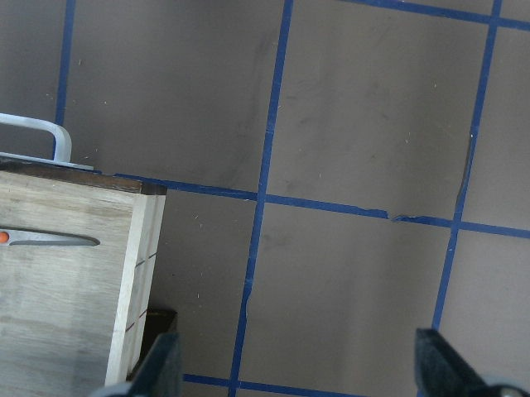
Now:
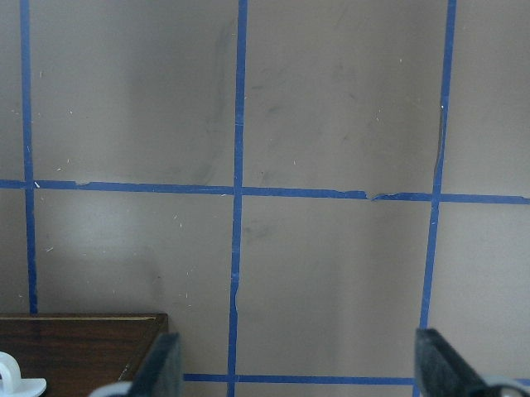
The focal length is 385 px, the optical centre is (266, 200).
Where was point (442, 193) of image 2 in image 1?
[462, 221]
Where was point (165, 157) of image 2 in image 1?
[193, 156]
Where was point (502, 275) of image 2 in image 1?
[513, 308]
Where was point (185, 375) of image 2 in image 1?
[186, 376]
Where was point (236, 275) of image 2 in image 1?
[250, 280]
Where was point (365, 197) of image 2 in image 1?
[386, 216]
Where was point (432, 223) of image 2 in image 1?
[450, 250]
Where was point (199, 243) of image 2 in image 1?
[216, 245]
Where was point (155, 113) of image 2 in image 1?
[188, 112]
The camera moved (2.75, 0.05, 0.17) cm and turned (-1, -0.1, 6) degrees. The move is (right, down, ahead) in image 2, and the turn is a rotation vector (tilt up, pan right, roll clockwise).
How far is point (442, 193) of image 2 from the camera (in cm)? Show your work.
Same point in image 1: (462, 221)
Lens distortion: small
Without the rotation = (462, 221) rotated by (1, 0.1, -6) degrees = (464, 194)
Parallax in x = 464 − 442 = 22 px
Pixels from centre = 464 − 266 = 198 px
Depth = (focal length × move right − pixels from centre × move ahead) ÷ parallax = (385 × 2.75 − 198 × 0.17) ÷ 22 = (1058.75 − 33.66) ÷ 22 = 1025.09 ÷ 22 = 46.6 cm
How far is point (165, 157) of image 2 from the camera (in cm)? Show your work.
Same point in image 1: (193, 156)
Lens distortion: small
Without the rotation = (193, 156) rotated by (1, 0.1, -6) degrees = (189, 157)
Parallax in x = 189 − 165 = 24 px
Pixels from centre = 189 − 266 = -77 px
Depth = (focal length × move right − pixels from centre × move ahead) ÷ parallax = (385 × 2.75 − (-77) × 0.17) ÷ 24 = (1058.75 − (-13.09)) ÷ 24 = 1071.84 ÷ 24 = 44.7 cm
